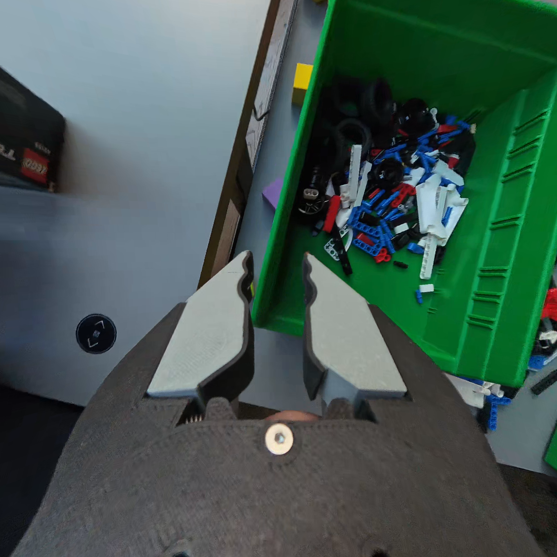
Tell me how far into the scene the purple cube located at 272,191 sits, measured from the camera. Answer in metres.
0.249
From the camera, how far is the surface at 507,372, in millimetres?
185
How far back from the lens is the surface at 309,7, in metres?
0.270
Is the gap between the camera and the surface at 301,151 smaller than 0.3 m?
Yes
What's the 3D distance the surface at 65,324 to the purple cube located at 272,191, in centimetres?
22.9
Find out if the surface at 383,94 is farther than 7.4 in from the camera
Yes
